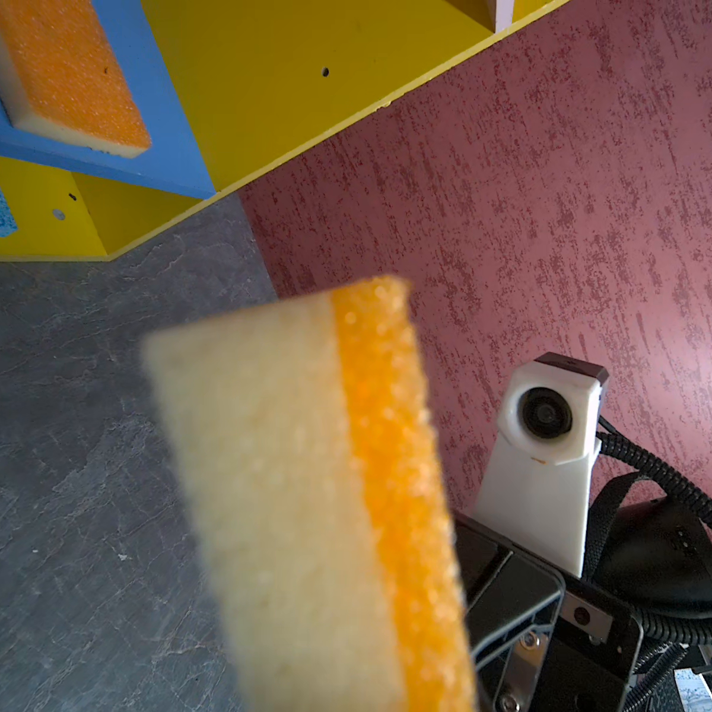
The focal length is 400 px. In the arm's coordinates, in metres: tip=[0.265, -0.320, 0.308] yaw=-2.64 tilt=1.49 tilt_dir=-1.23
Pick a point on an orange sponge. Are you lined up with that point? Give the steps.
Orange sponge: pixel (44, 45)
Where the gripper would land if lowered straight down: left of the picture
Offset right in the picture ≈ -0.161 m, after correcting for the viewing angle (in raw pixels, the point is right of the landing spot)
Offset up in the picture ≈ 0.217 m
Picture right, in the arm's axes = (cos(yaw), sin(yaw)) = (cos(-2.64), sin(-2.64)) = (-0.877, -0.481)
Picture up, in the arm's axes = (-sin(yaw), cos(yaw)) = (0.481, -0.877)
Move = offset right × picture right + offset up × picture up = -0.161 × (-0.877, -0.481) + 0.217 × (0.481, -0.877) = (0.246, -0.113) m
Goal = tip + move = (0.265, -0.320) + (0.246, -0.113) = (0.511, -0.433) m
Length of the move = √(0.246² + (-0.113)²) = 0.271 m
Lined up (within 0.02 m)? 0.271 ≥ 0.02, so no
